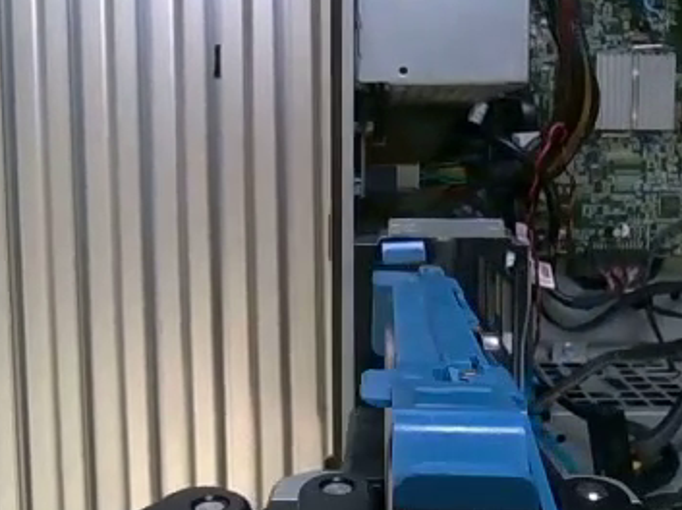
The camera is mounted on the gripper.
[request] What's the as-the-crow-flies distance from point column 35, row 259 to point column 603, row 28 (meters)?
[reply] Point column 35, row 259 and point column 603, row 28 sit about 0.360m from each other.
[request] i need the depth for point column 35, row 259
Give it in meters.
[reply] The distance between the lens and point column 35, row 259 is 0.472m.
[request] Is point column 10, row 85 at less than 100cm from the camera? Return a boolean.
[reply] True
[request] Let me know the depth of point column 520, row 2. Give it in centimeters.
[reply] Point column 520, row 2 sits 27.3cm from the camera.
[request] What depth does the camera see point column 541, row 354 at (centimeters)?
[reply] Seen from the camera, point column 541, row 354 lies at a depth of 44.0cm.
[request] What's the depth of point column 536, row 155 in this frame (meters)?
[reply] Along the camera's viewing axis, point column 536, row 155 is 0.367m out.
